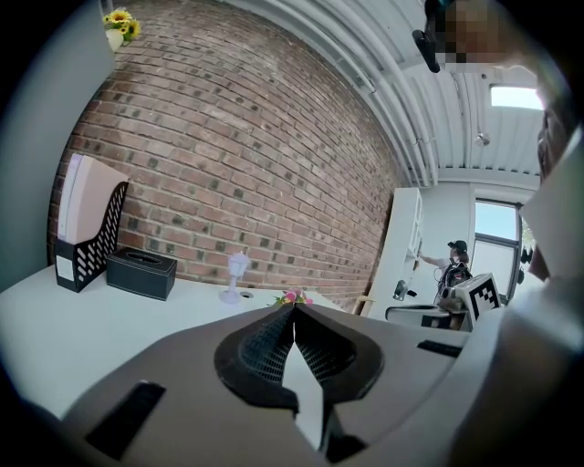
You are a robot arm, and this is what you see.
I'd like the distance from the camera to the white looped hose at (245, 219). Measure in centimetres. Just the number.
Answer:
Not visible
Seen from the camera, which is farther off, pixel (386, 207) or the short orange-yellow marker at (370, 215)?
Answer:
Short orange-yellow marker not found
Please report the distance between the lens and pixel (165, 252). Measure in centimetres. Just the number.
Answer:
42.0
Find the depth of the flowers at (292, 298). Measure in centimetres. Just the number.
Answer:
36.6
